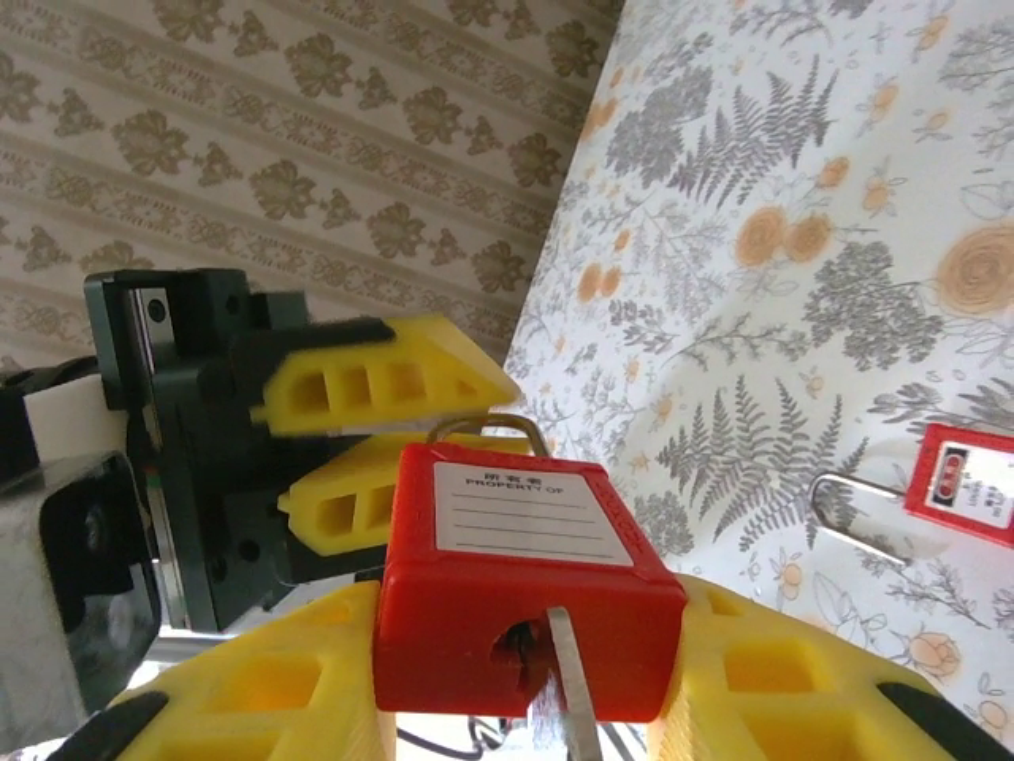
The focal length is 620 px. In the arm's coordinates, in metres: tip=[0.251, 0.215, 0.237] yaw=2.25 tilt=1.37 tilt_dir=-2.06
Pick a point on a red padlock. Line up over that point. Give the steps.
Red padlock: pixel (523, 579)
Where the gripper would land: right of the picture
Offset right in the picture ≈ 0.021 m (measured parallel to the ground, though from here the point appears left of the landing spot)
Offset up in the picture ≈ -0.003 m
Picture right, in the arm's axes = (cos(yaw), sin(yaw)) = (cos(2.25), sin(2.25)) = (-0.628, 0.778)
Picture up, in the arm's axes = (-sin(yaw), cos(yaw)) = (-0.778, -0.628)
Move = offset right · picture right + offset up · picture up = 0.021 · (-0.628, 0.778) + (-0.003) · (-0.778, -0.628) = (-0.011, 0.018) m
Goal = tip + move = (0.251, 0.215) + (-0.011, 0.018) = (0.240, 0.233) m
Length of the move = √((-0.011)² + 0.018²) = 0.021 m
Already lined up (within 0.02 m)? 0.021 ≥ 0.02, so no
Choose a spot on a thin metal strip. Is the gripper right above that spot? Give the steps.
Thin metal strip: pixel (564, 676)
Where the gripper would land: right of the picture
Offset right in the picture ≈ 0.024 m (measured parallel to the ground, though from here the point appears left of the landing spot)
Offset up in the picture ≈ -0.014 m
Picture right, in the arm's axes = (cos(yaw), sin(yaw)) = (cos(2.25), sin(2.25)) = (-0.628, 0.778)
Picture up, in the arm's axes = (-sin(yaw), cos(yaw)) = (-0.778, -0.628)
Move = offset right · picture right + offset up · picture up = 0.024 · (-0.628, 0.778) + (-0.014) · (-0.778, -0.628) = (-0.004, 0.027) m
Goal = tip + move = (0.251, 0.215) + (-0.004, 0.027) = (0.247, 0.242) m
Length of the move = √((-0.004)² + 0.027²) = 0.027 m
Lined up (within 0.02 m)? 0.027 ≥ 0.02, so no
